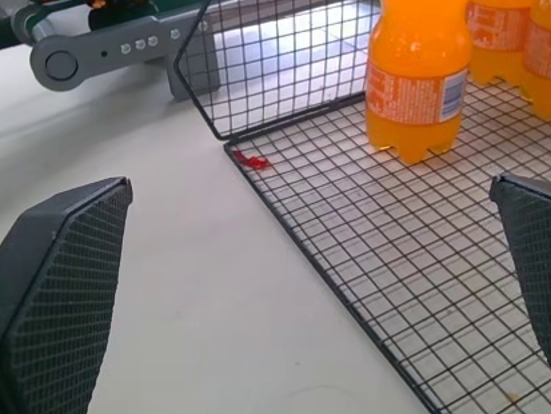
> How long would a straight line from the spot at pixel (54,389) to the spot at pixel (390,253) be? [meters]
0.244 meters
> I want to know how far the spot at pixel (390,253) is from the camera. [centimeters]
29.4 centimeters
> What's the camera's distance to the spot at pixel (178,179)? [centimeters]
35.7 centimeters
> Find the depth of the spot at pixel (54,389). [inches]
2.6 inches
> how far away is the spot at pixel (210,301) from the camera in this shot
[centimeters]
27.7 centimeters
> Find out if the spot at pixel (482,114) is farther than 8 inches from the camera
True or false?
true
